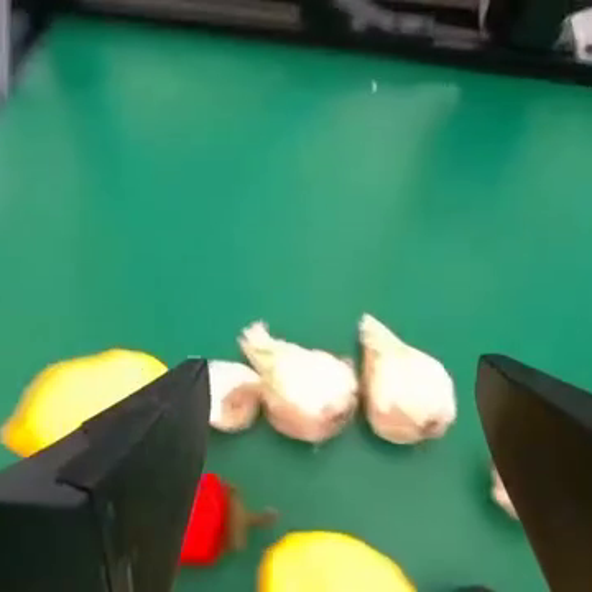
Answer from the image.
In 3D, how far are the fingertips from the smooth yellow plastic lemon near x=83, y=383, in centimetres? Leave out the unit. 14
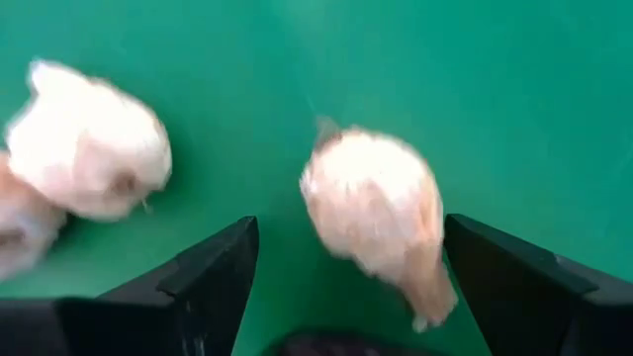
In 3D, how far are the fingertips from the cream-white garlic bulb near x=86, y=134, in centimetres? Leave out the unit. 9
